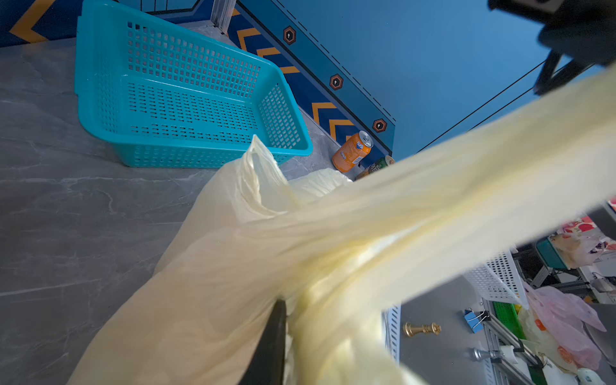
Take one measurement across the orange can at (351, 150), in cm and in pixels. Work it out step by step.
Physical size ≈ 6.4 cm
Edge pixels: (345, 143), (360, 160)
Apparent size = √((360 − 345)² + (160 − 143)²) = 23 px
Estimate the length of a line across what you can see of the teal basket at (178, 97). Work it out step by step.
Physical size ≈ 36.4 cm
Edge pixels: (75, 82), (288, 86)
Apparent size = √((288 − 75)² + (86 − 82)²) = 213 px
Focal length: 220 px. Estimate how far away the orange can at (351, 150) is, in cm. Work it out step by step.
Distance from the camera = focal length × physical size ÷ apparent size = 220 × 6.4 ÷ 23 = 61.2 cm
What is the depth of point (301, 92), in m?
0.746
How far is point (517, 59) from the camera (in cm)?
53.2
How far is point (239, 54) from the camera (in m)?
0.474
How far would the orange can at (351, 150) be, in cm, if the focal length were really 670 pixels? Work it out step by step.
Distance from the camera = focal length × physical size ÷ apparent size = 670 × 6.4 ÷ 23 = 186.4 cm
